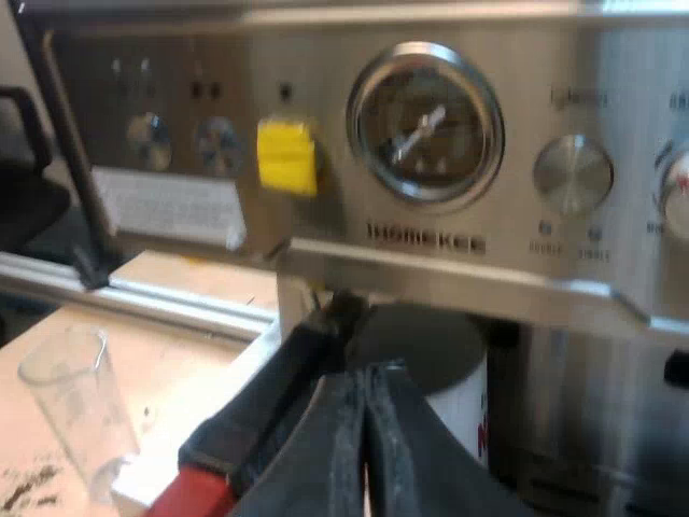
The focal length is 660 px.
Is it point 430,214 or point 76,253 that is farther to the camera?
point 76,253

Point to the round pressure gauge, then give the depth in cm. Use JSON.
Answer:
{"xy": [425, 124], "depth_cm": 19.2}

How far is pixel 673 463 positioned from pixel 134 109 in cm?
29.7

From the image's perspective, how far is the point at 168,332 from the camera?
0.625m

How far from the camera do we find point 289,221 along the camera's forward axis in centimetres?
23.0

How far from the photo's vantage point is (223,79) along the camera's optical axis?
0.213 meters

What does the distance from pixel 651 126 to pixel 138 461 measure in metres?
0.368

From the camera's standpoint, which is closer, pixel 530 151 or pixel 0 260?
pixel 530 151

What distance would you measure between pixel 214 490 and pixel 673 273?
149 mm

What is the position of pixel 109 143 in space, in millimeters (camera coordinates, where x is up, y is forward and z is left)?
(47, 248, 92)

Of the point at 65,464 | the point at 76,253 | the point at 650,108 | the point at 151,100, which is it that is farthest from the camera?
the point at 76,253

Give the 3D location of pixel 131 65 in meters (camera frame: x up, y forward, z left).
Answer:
(0.070, 0.226, 0.076)

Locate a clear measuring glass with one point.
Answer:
[73,393]

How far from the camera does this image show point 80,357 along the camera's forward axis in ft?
1.448

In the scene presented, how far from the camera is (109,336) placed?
2.065 ft

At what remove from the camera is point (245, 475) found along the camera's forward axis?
0.211m

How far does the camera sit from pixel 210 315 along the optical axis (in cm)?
60.1

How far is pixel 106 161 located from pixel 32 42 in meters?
0.048

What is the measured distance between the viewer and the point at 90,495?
17.83 inches
